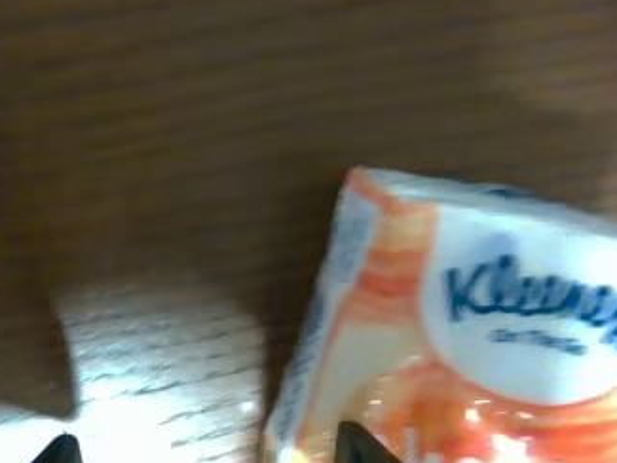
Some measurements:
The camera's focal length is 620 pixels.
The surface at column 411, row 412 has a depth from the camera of 9 centimeters.
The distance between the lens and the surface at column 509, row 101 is 12 centimeters.
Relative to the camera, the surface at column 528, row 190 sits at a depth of 12 centimeters.
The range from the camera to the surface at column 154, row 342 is 10 centimeters.
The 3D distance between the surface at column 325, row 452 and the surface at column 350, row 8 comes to 7 centimeters.
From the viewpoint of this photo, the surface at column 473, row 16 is 11 centimeters away.
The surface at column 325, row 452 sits 9 centimeters from the camera.
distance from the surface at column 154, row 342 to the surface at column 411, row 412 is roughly 4 centimeters
